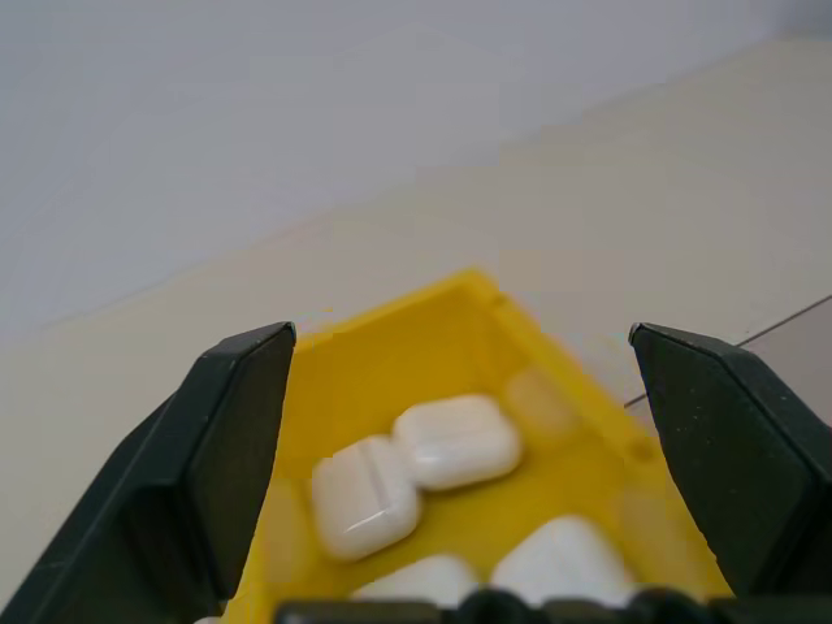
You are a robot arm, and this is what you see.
**Question:** What's the white case seen at (458, 441)'s width?
**Answer:** 4.8 cm

